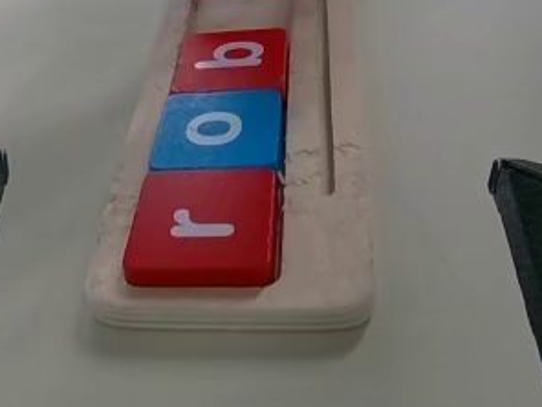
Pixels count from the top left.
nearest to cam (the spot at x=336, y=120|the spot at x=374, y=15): the spot at x=336, y=120
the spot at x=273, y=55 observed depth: 0.200 m
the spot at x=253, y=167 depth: 0.164 m
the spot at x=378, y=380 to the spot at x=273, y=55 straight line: 0.097 m
